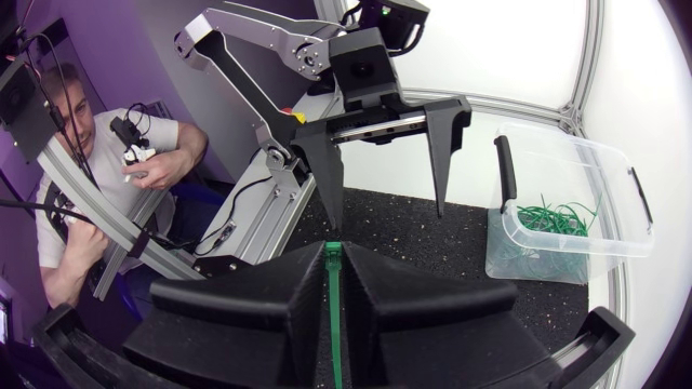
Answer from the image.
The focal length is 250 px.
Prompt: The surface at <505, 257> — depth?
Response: about 28.5 cm

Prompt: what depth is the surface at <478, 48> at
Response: about 50.3 cm

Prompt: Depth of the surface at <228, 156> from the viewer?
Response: about 148.7 cm

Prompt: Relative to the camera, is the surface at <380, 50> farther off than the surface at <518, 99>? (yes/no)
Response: no

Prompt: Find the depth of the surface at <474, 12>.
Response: about 43.4 cm

